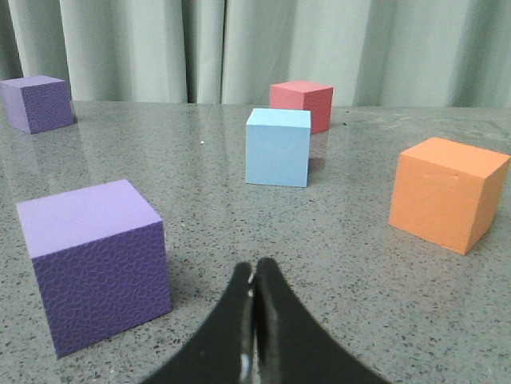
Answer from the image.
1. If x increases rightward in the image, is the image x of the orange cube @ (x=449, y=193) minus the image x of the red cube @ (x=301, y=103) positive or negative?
Positive
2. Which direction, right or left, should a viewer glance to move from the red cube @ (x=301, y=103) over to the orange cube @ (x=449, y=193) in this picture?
Right
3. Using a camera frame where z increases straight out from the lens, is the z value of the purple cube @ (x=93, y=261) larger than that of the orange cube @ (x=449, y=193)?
No
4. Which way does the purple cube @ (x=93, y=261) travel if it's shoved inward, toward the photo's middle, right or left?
Right
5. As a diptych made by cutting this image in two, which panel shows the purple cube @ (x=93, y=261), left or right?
Left
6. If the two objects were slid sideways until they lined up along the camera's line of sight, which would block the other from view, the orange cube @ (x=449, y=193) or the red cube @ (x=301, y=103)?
The orange cube
